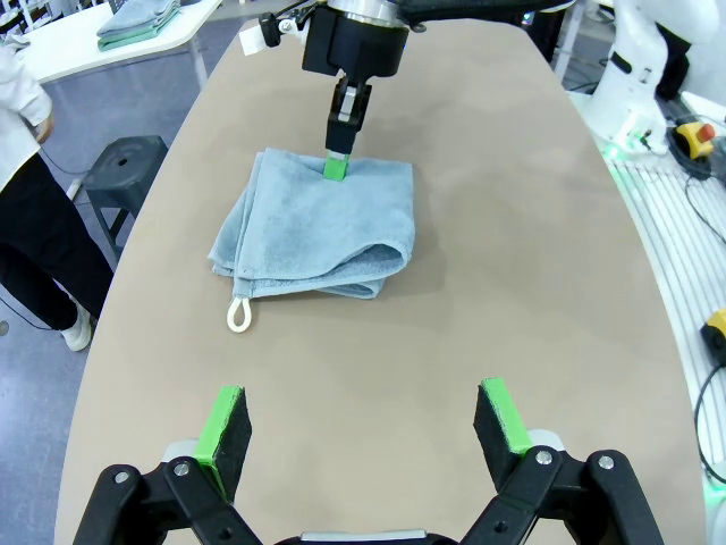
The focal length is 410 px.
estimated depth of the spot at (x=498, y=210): 43 centimeters
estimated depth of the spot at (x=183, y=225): 42 centimeters
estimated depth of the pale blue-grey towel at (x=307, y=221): 41 centimeters
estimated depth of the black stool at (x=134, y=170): 115 centimeters
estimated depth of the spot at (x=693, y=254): 58 centimeters
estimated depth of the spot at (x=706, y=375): 46 centimeters
